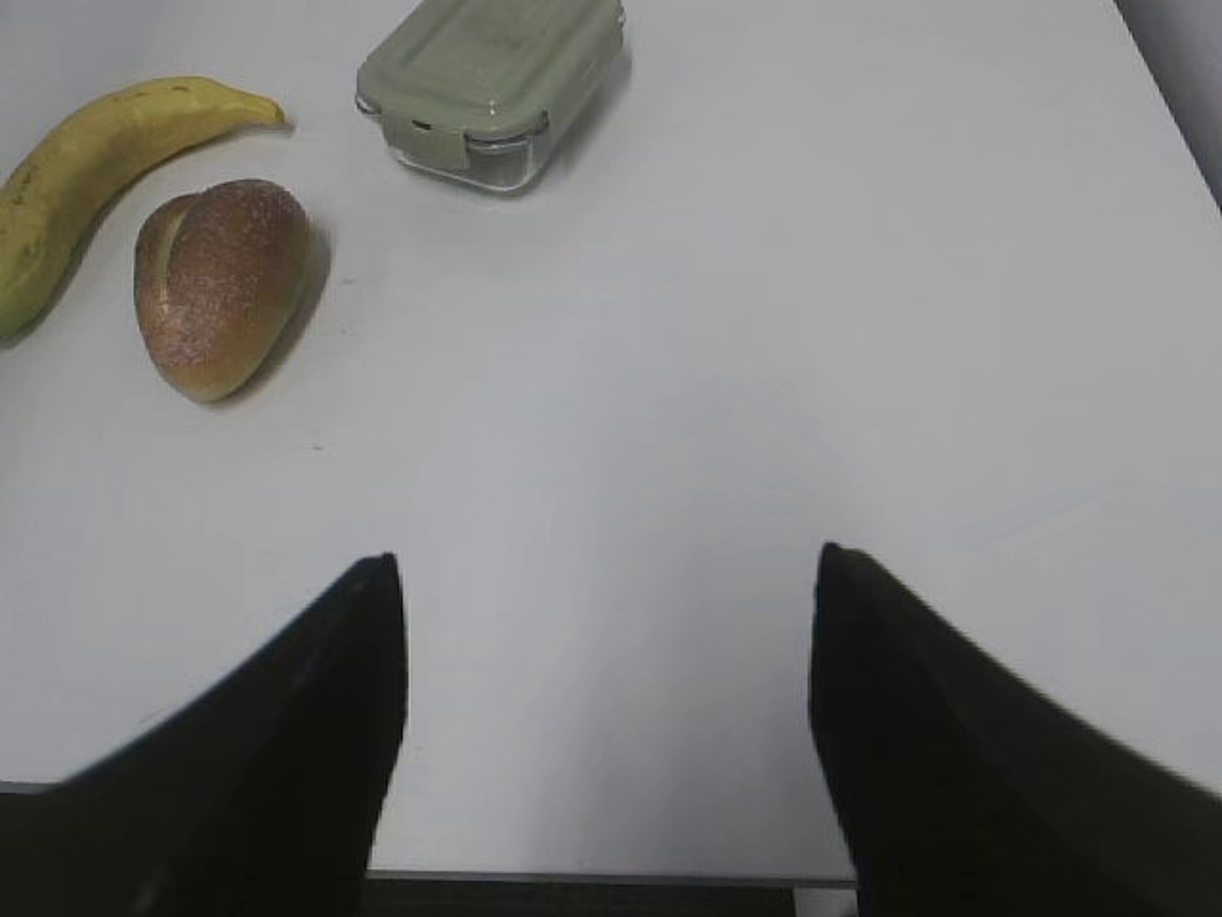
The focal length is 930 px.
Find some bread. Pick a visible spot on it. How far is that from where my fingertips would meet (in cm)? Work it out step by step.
Where the fingertips would meet: at (606, 620), depth ≈ 12.1 cm
Bread: at (220, 283), depth ≈ 38.2 cm
Forward = object depth − fingertip depth = 38.2 − 12.1 = 26.1 cm
Right of the fingertips ≈ -15.9 cm
Down from the fingertips ≈ -8.2 cm
Distance = √(forward² + right² + down²) = √(26.1² + (-15.9)² + (-8.2)²) = 31.6 cm
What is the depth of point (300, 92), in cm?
54.2
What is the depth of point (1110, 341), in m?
0.42
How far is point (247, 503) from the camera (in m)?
0.39
